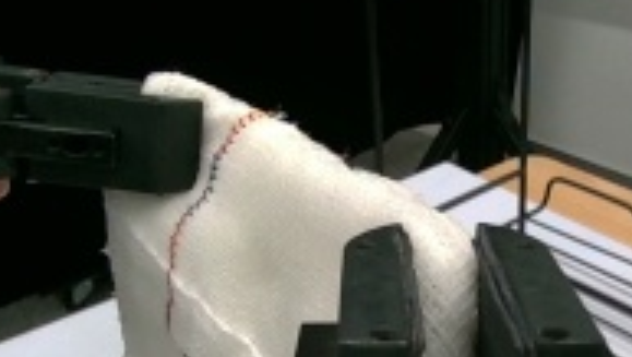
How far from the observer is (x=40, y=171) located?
0.174 m

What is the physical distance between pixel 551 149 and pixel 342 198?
175.4 cm

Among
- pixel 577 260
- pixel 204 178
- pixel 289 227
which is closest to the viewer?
pixel 289 227

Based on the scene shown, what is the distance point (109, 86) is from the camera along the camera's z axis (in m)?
0.181

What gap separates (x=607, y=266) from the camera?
0.421 meters

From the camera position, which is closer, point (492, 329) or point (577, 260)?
point (492, 329)

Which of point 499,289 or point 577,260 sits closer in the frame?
point 499,289

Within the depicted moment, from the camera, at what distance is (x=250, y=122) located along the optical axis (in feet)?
0.571

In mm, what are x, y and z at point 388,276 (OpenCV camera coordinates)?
(8, 11, 80)

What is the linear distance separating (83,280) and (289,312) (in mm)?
1471

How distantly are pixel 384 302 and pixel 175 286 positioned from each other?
0.111 metres

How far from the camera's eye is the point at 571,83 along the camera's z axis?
1675 mm

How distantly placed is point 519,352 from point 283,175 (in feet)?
0.316

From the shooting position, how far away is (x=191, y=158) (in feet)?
0.589

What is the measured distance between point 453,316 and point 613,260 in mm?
381

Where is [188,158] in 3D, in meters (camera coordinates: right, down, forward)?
(-0.031, -0.004, 0.179)

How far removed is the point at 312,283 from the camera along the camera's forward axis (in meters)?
0.147

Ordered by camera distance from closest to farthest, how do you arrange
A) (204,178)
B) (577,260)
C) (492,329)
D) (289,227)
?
1. (492,329)
2. (289,227)
3. (204,178)
4. (577,260)

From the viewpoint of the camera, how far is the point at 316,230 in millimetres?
146

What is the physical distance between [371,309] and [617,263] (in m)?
0.396

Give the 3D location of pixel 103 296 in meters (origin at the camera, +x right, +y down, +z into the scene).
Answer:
(-0.461, 0.261, 1.579)

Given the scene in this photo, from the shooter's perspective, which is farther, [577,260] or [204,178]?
[577,260]

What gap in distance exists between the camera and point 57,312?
5.071 ft
